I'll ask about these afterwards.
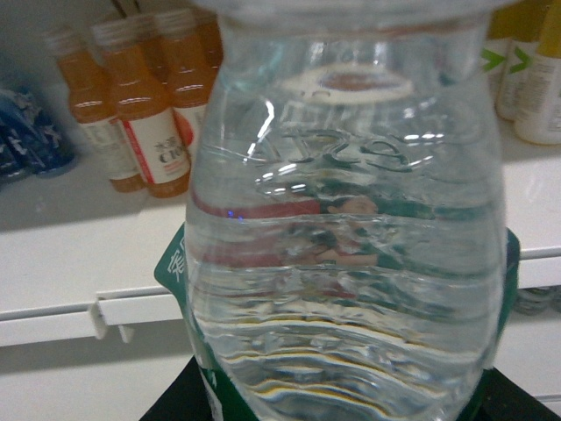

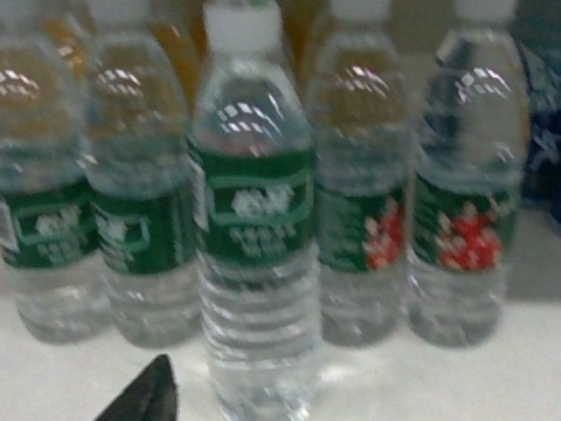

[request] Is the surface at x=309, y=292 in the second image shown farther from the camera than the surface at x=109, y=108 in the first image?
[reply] Nope.
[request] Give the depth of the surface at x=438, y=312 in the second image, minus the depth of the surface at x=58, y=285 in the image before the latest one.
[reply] 0.060 metres.
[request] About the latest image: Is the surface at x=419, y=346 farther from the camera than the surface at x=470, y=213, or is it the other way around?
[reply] The surface at x=419, y=346.
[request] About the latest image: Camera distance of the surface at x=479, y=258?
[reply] 0.389 metres.
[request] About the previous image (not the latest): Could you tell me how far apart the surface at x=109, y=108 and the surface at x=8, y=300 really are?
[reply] 0.237 metres.
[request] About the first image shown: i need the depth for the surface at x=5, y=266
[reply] 0.399 metres.
